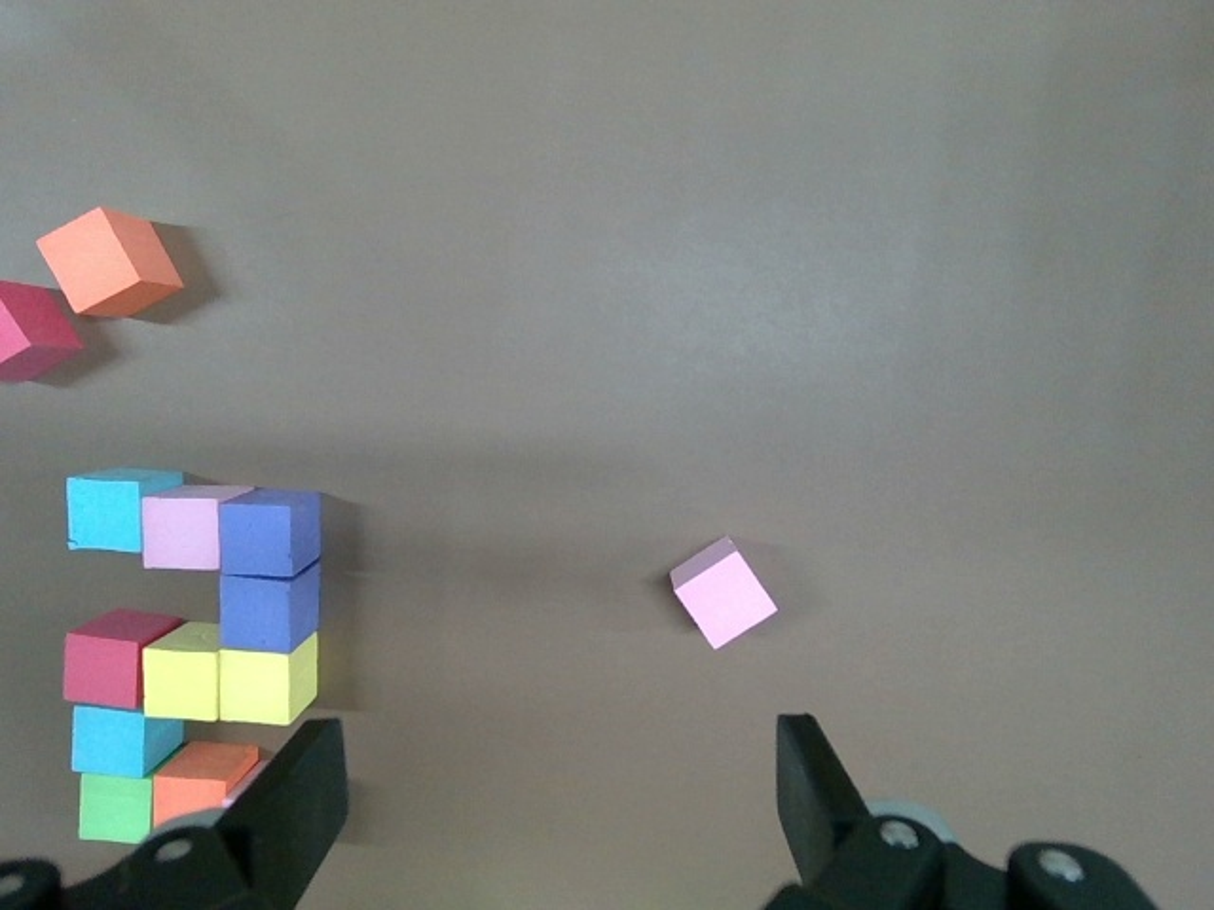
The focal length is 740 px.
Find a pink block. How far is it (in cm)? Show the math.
Location: (717, 588)
Edge pixels: (696, 556), (746, 630)
Size in the image = sqrt((746 - 696)**2 + (630 - 556)**2) = 89 px
Physical size ~ 7.1 cm
Depth = focal length * physical size / size in the image = 740 * 7.1 / 89 = 59.0 cm
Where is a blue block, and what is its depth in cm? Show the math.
Location: (120, 744)
Edge pixels: (123, 777), (130, 711)
Size in the image = sqrt((130 - 123)**2 + (777 - 711)**2) = 66 px
Physical size ~ 5.7 cm
Depth = focal length * physical size / size in the image = 740 * 5.7 / 66 = 63.9 cm
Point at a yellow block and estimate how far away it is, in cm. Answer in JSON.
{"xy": [268, 687], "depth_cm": 59.9}
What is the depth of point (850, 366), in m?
0.62
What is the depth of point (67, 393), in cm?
63.4
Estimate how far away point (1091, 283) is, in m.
0.60
